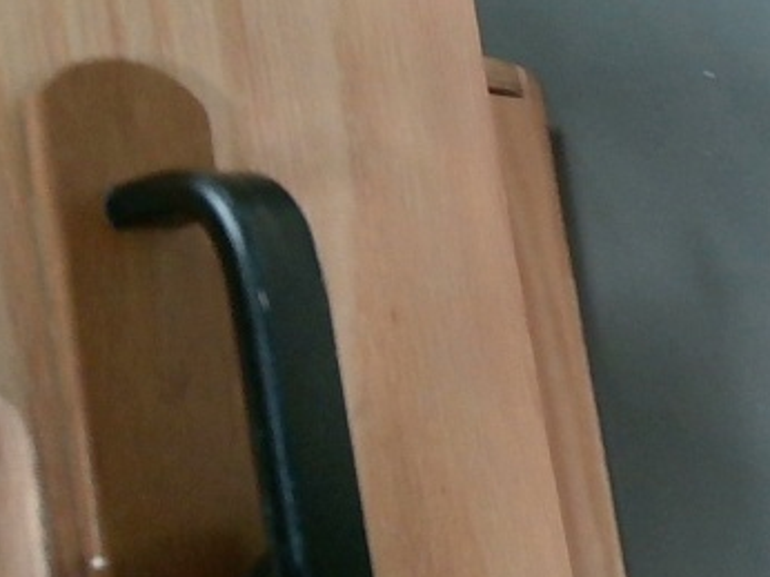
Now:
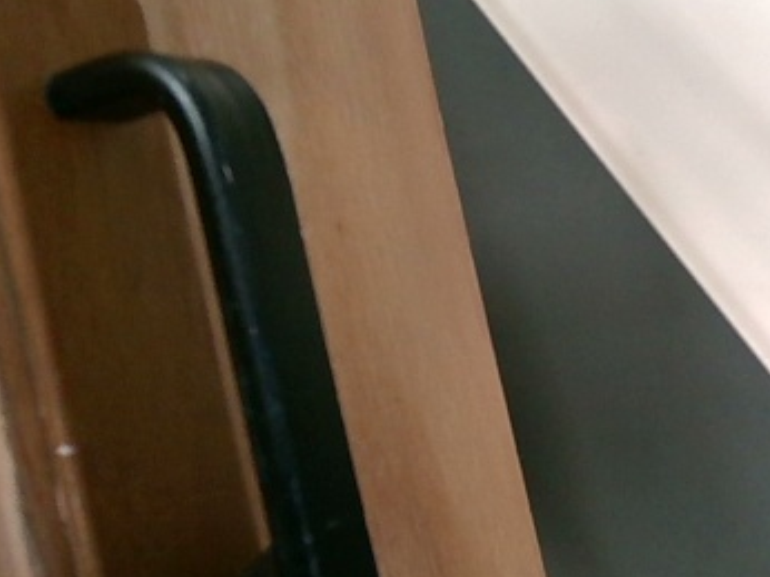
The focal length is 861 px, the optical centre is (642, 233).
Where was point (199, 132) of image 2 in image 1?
moved
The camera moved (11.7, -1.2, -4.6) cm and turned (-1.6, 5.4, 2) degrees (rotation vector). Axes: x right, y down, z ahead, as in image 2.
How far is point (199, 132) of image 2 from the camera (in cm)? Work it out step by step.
Match in image 1: it moved, so can't triangulate
Depth by eye ≈ 12.0 cm
